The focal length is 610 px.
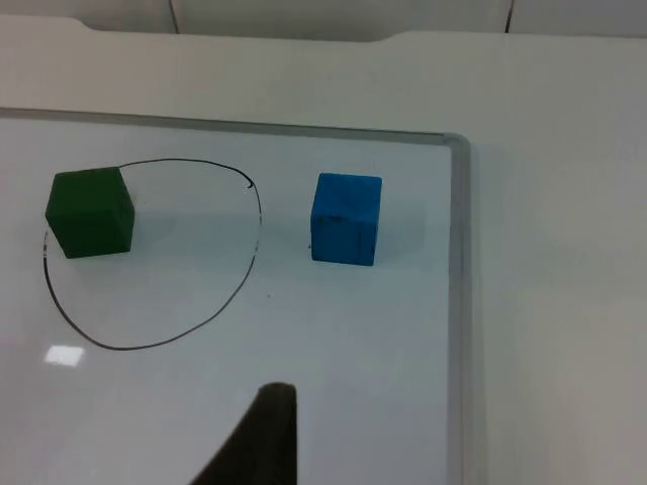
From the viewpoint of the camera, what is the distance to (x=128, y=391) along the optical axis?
413mm

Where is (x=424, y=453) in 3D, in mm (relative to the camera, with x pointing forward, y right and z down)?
(376, 62, 118)

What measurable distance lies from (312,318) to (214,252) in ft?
0.341

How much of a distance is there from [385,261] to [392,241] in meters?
0.021

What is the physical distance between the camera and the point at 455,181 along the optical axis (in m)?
0.538

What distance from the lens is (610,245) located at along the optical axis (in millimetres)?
488

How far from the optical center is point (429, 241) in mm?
491

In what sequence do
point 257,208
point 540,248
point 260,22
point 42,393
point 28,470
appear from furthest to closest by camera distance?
point 260,22 → point 257,208 → point 540,248 → point 42,393 → point 28,470

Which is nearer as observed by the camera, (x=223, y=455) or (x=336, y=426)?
(x=223, y=455)

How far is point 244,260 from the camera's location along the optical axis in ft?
1.593

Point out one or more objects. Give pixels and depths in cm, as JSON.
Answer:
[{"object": "green cube", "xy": [91, 212], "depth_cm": 45.6}, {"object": "blue cube", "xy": [346, 218], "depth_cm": 44.1}]

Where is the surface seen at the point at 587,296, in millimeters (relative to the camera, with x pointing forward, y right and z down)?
(456, 195, 27)

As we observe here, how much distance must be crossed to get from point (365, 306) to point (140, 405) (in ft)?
0.555

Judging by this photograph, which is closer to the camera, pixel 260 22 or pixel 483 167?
pixel 483 167

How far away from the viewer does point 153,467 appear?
37.8 cm

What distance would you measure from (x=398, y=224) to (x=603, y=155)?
0.208 m

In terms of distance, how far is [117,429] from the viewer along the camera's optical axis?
1.297 ft

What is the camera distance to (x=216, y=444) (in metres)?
0.386
